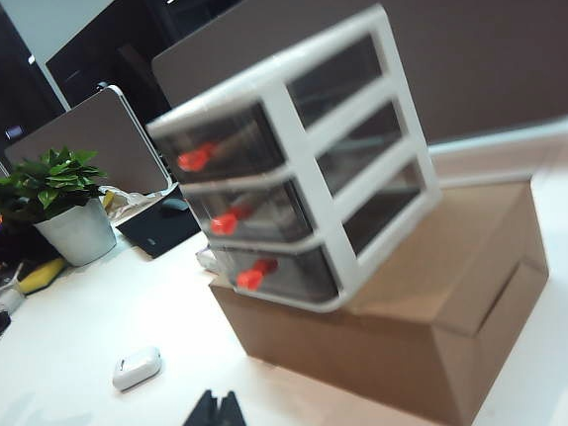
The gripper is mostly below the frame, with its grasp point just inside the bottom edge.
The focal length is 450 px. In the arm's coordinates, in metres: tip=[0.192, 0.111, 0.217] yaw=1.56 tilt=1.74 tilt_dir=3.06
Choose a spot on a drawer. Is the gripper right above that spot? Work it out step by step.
Drawer: at (307, 162)
Going straight down, the gripper lands: below the picture
Offset right in the picture ≈ 0.034 m
Offset up in the picture ≈ 0.210 m
Picture right, in the arm's axes = (cos(yaw), sin(yaw)) = (cos(1.56), sin(1.56)) = (0.011, 1.000)
Picture up, in the arm's axes = (-sin(yaw), cos(yaw)) = (-1.000, 0.011)
Move = offset right × picture right + offset up × picture up = 0.034 × (0.011, 1.000) + 0.210 × (-1.000, 0.011) = (-0.210, 0.036) m
New position = tip + move = (0.192, 0.111) + (-0.210, 0.036) = (-0.018, 0.147) m
Length of the move = √((-0.210)² + 0.036²) = 0.213 m
Lined up (within 0.02 m)? 0.213 ≥ 0.02, so no
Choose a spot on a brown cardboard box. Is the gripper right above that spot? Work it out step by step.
Brown cardboard box: at (406, 326)
Going straight down, the gripper lands: below the picture
Offset right in the picture ≈ 0.058 m
Offset up in the picture ≈ 0.170 m
Picture right, in the arm's axes = (cos(yaw), sin(yaw)) = (cos(1.56), sin(1.56)) = (0.011, 1.000)
Picture up, in the arm's axes = (-sin(yaw), cos(yaw)) = (-1.000, 0.011)
Move = offset right × picture right + offset up × picture up = 0.058 × (0.011, 1.000) + 0.170 × (-1.000, 0.011) = (-0.169, 0.060) m
New position = tip + move = (0.192, 0.111) + (-0.169, 0.060) = (0.023, 0.171) m
Length of the move = √((-0.169)² + 0.060²) = 0.179 m
Lined up (within 0.02 m)? 0.179 ≥ 0.02, so no
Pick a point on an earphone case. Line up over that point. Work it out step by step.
Earphone case: at (137, 368)
Going straight down, the gripper lands: below the picture
Offset right in the picture ≈ -0.222 m
Offset up in the picture ≈ 0.344 m
Picture right, in the arm's axes = (cos(yaw), sin(yaw)) = (cos(1.56), sin(1.56)) = (0.011, 1.000)
Picture up, in the arm's axes = (-sin(yaw), cos(yaw)) = (-1.000, 0.011)
Move = offset right × picture right + offset up × picture up = -0.222 × (0.011, 1.000) + 0.344 × (-1.000, 0.011) = (-0.346, -0.218) m
New position = tip + move = (0.192, 0.111) + (-0.346, -0.218) = (-0.154, -0.107) m
Length of the move = √((-0.346)² + (-0.218)²) = 0.409 m
Lined up to begin with (within 0.02 m)? 0.409 ≥ 0.02, so no
